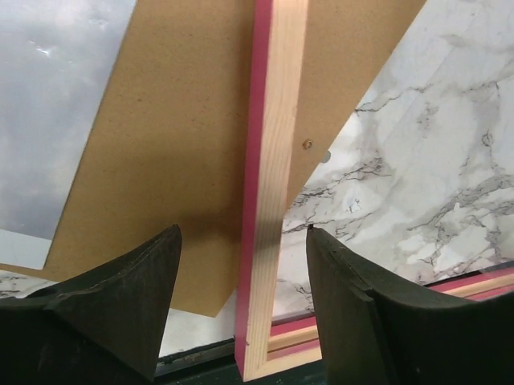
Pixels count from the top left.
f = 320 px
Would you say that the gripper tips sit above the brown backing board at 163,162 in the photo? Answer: No.
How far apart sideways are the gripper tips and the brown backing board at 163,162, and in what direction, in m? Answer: It's 0.037 meters to the left.
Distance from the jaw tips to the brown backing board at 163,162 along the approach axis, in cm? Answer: About 2.2 centimeters along the axis.
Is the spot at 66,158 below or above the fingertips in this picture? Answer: The spot at 66,158 appears above the fingertips in the picture.
